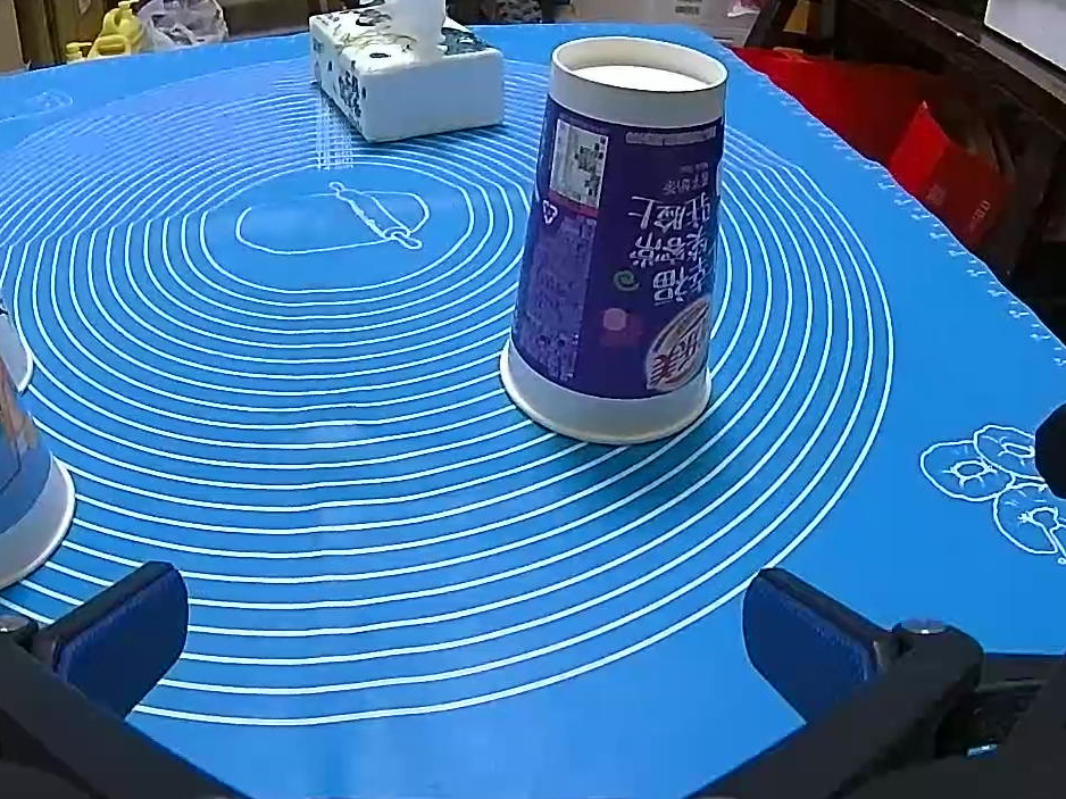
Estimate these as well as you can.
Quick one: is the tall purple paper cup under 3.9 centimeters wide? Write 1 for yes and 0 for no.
0
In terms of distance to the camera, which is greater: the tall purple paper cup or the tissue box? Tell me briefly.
The tissue box is further away.
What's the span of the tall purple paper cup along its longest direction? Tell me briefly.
It's about 14.1 centimeters long.
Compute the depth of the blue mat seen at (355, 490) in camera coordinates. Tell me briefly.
27.8 centimeters from the camera.
